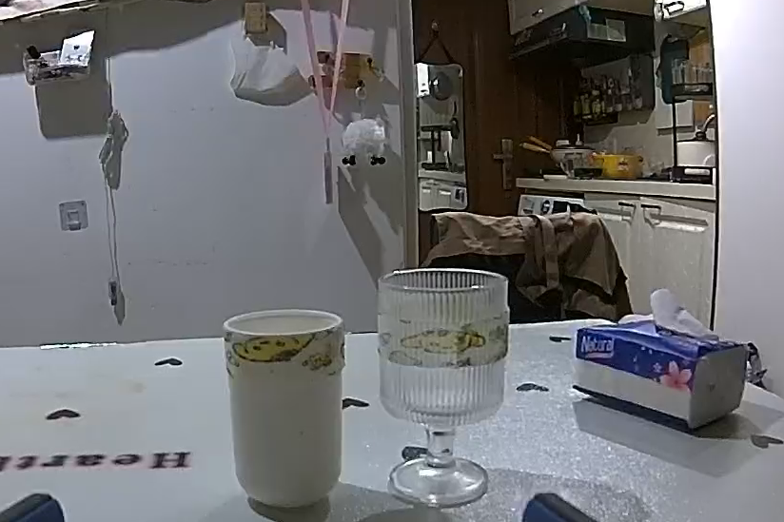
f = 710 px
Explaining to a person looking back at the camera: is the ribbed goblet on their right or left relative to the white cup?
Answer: left
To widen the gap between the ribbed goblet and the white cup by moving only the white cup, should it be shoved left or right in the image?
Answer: left
